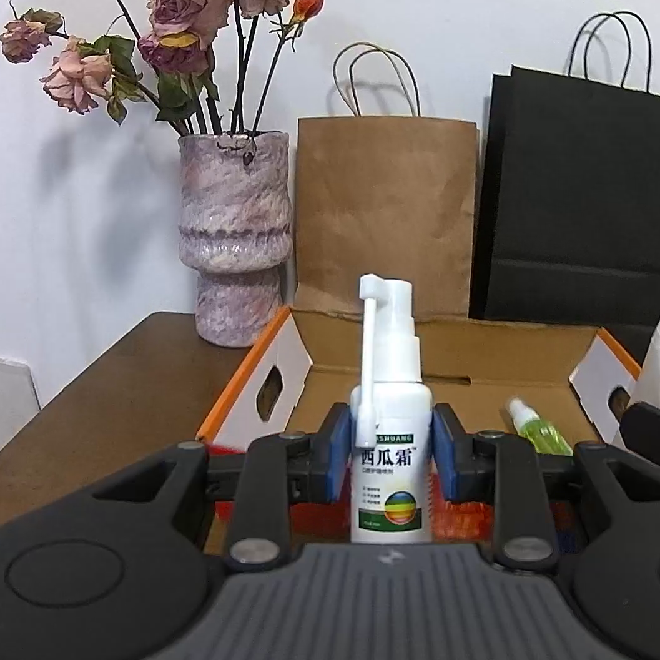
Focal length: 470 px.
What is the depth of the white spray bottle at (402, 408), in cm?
14.7
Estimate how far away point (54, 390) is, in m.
0.706
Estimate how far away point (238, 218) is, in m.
0.459
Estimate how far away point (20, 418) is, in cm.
72.4
